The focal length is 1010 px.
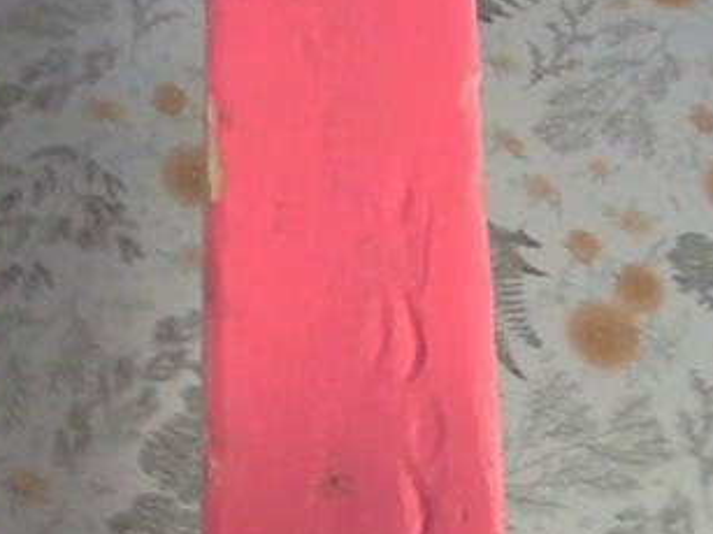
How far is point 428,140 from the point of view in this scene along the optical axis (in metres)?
0.07

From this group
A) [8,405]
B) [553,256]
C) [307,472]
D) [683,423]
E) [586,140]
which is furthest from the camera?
[586,140]

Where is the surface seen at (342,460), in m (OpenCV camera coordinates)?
(-0.001, 0.013, 0.066)

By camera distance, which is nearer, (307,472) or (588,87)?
(307,472)

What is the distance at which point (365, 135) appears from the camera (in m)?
0.07

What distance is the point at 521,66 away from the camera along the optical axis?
2.110 ft

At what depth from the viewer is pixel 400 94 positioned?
74 millimetres

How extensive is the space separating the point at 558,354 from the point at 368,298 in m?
0.49

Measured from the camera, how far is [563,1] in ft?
2.23

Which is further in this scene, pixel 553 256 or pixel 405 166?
pixel 553 256

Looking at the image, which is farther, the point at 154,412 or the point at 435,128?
the point at 154,412

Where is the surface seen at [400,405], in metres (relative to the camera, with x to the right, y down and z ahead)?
(0.003, 0.009, 0.068)

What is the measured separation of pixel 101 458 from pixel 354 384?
42.8 cm

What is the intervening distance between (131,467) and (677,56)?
1.456ft

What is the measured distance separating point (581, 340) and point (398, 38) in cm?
49.2

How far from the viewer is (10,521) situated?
44.8cm

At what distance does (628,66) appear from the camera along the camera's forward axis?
0.66 meters

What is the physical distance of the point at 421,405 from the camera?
6.8 centimetres

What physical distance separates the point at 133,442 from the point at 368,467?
0.43 meters

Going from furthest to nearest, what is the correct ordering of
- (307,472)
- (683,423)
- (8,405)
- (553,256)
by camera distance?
(553,256) → (683,423) → (8,405) → (307,472)

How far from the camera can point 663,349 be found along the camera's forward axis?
0.56 meters

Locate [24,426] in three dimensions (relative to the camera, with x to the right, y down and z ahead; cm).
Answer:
(-15.8, 7.5, 47.1)
